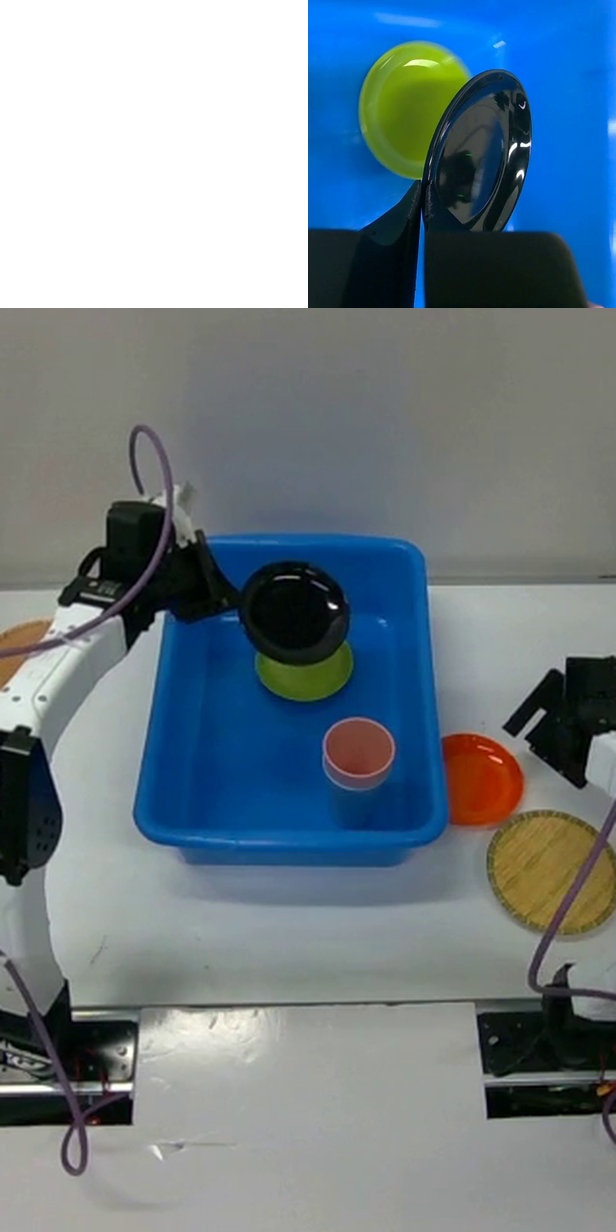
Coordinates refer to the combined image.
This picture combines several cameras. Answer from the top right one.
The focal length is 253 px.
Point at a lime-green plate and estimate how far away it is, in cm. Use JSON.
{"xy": [399, 109], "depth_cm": 27.0}
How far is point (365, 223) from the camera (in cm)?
27.2
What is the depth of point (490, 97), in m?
0.190
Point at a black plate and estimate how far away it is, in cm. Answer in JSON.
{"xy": [479, 155], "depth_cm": 19.8}
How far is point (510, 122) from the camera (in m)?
0.217
